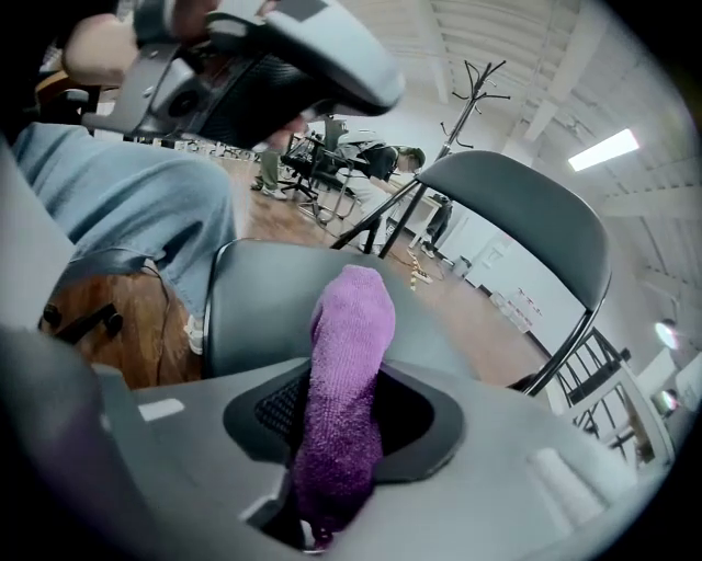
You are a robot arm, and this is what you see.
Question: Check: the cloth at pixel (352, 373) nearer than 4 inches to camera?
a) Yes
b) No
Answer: a) Yes

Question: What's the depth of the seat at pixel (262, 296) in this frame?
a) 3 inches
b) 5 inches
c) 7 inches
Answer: c) 7 inches

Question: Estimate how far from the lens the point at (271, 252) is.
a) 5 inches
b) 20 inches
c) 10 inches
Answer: c) 10 inches

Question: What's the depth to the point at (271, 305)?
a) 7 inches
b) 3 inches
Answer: a) 7 inches

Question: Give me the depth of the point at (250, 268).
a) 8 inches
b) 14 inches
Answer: a) 8 inches

